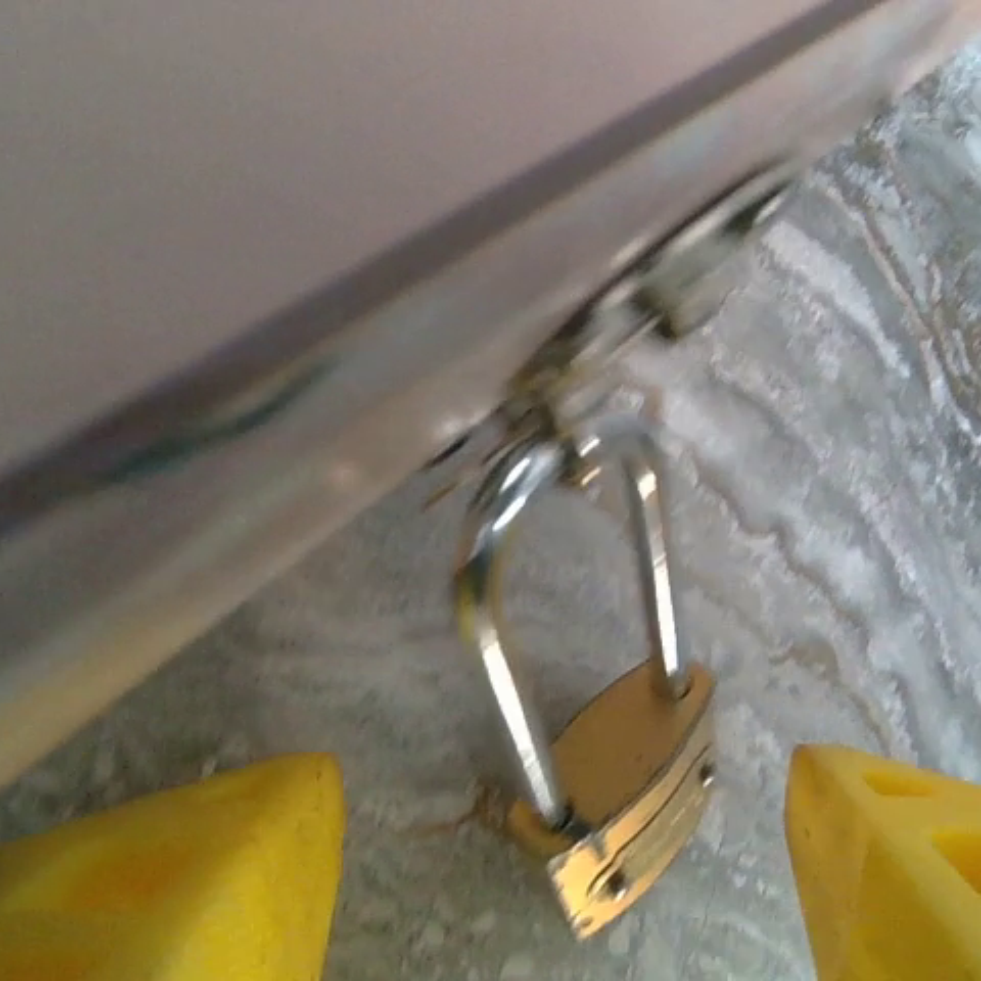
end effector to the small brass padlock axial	0.6 cm
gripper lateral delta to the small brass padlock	0.7 cm right
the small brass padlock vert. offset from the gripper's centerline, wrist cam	0.7 cm down
